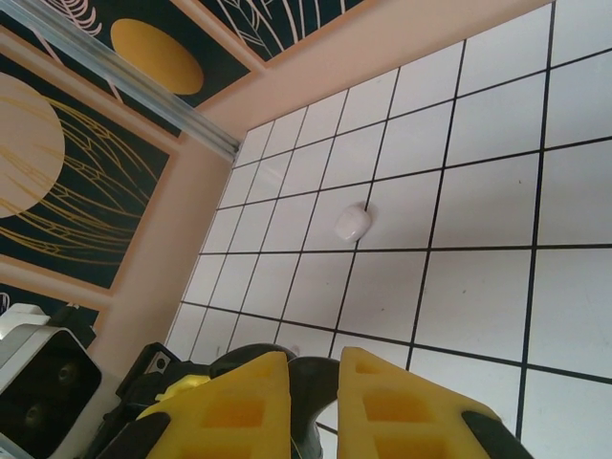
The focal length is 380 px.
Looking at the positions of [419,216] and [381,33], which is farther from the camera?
[381,33]

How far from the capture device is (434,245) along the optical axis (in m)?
0.395

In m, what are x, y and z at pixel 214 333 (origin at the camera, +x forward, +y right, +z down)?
(0.608, -0.147, 0.161)

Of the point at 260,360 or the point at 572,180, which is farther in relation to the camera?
the point at 572,180

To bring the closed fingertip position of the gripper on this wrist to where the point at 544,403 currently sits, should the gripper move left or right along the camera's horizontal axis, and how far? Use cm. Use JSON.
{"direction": "right", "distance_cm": 17.3}

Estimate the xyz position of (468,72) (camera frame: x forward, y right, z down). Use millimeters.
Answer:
(463, 200, -199)

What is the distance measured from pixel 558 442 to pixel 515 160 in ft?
0.807

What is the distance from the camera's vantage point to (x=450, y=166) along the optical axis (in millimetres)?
422

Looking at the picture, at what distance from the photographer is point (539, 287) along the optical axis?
30.8cm

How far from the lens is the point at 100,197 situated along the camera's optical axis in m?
0.723

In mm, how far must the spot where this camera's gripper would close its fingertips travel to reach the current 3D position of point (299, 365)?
5

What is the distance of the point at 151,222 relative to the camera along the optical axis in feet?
2.569

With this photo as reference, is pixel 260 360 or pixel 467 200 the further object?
pixel 467 200

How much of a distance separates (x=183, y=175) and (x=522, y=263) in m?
0.707

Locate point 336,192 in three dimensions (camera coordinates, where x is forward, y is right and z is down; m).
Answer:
(0.544, 0.044, -0.059)

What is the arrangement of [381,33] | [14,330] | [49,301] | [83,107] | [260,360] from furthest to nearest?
[83,107], [49,301], [381,33], [14,330], [260,360]

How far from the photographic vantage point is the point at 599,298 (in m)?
0.277

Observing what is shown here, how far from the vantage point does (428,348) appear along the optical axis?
35.2 centimetres

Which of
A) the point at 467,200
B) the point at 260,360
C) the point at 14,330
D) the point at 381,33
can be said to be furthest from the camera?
the point at 381,33

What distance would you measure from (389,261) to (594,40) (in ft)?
0.967

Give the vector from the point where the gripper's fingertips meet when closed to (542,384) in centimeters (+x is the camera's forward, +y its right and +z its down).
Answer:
(18.6, 17.5, 7.9)

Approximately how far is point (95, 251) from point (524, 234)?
0.702 meters

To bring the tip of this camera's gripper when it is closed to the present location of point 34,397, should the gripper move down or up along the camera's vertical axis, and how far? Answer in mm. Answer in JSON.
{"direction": "down", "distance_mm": 30}

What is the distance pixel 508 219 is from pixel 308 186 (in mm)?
315

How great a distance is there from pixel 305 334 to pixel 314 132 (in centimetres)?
35.4

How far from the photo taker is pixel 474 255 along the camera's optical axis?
35.9 cm

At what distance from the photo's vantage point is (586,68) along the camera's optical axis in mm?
359
